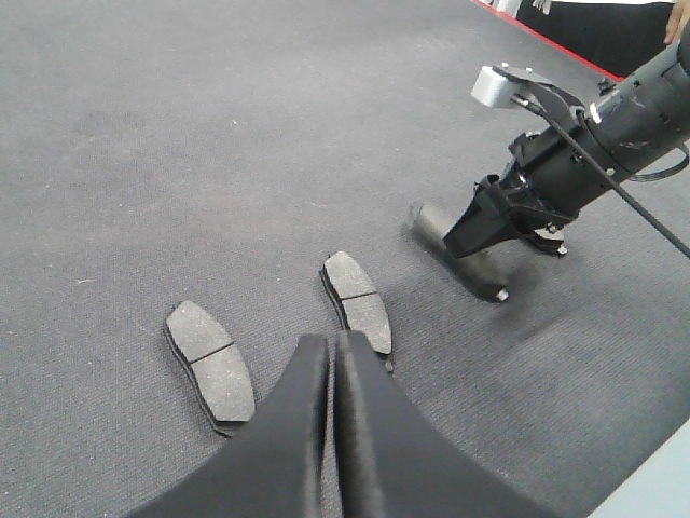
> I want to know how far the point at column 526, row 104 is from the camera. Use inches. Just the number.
15.0
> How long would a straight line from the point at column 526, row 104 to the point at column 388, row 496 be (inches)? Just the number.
14.4
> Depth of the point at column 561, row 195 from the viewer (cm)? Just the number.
38.0
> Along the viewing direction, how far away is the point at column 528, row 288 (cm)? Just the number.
46.6
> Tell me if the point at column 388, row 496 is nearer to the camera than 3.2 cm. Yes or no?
no
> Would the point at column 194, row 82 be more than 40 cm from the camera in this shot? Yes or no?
yes
